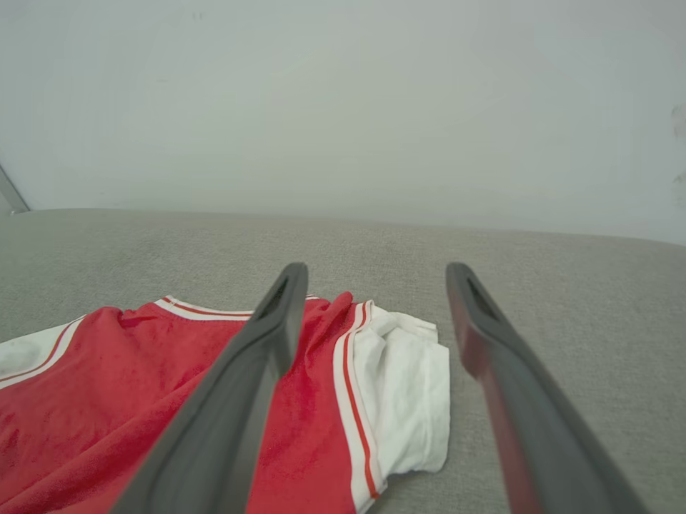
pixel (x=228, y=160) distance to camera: 66.9 centimeters
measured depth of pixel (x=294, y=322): 9.2 centimeters
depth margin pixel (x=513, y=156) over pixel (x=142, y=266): 10.9 centimeters
